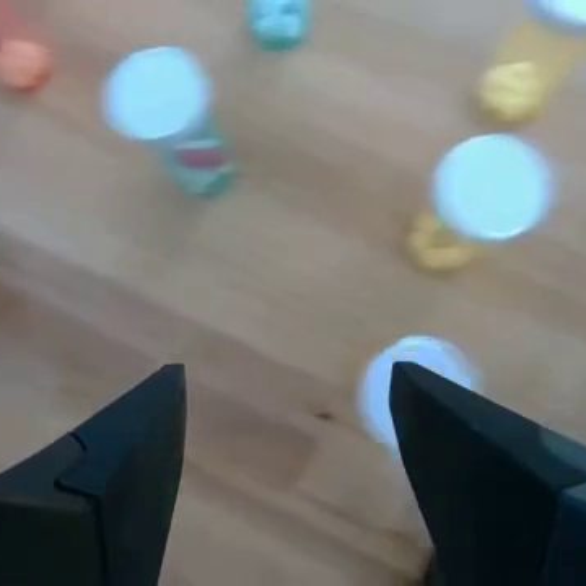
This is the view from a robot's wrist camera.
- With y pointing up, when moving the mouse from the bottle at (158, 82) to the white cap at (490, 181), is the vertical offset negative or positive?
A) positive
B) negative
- B)
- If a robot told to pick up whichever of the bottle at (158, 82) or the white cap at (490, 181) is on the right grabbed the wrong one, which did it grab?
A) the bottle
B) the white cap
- A)
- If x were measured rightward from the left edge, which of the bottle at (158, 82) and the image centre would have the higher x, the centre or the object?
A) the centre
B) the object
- A)
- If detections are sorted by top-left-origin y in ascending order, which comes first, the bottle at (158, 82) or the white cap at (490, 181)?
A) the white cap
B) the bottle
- B)
